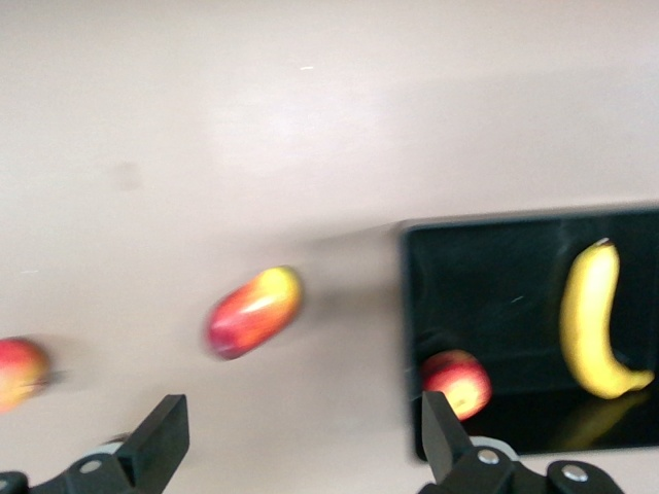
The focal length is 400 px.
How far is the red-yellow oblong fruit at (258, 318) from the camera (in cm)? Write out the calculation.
Real size: about 6.2 cm
Opposite edges: (237, 288), (271, 337)
Apparent size = sqrt((271 - 237)^2 + (337 - 288)^2) = 60 px
Depth = focal length * real size / apparent size = 400 * 6.2 / 60 = 41.3 cm
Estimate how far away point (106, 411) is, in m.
0.50
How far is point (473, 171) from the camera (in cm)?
43.0
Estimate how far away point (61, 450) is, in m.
0.51
